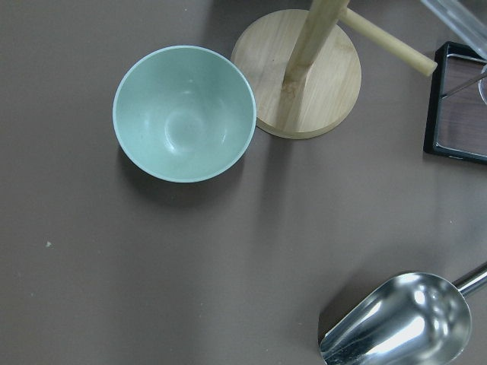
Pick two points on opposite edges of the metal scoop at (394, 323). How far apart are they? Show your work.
True size ≈ 14.3 cm
Opposite edges: (328, 332), (470, 313)
Size in pixels = √((470 − 328)² + (332 − 313)²) = 143 px
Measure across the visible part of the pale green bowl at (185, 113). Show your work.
True size ≈ 13.5 cm
Opposite edges: (112, 114), (256, 114)
Size in pixels = 256 − 112 = 144 px
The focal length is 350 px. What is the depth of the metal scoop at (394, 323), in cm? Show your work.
Depth = focal length × true size / size in pixels = 350 × 14.3 / 143 = 35.0 cm
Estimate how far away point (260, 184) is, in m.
0.390
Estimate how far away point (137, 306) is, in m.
0.364
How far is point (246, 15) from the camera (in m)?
0.414
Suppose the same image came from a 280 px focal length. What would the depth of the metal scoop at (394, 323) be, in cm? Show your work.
Depth = focal length × true size / size in pixels = 280 × 14.3 / 143 = 28.0 cm
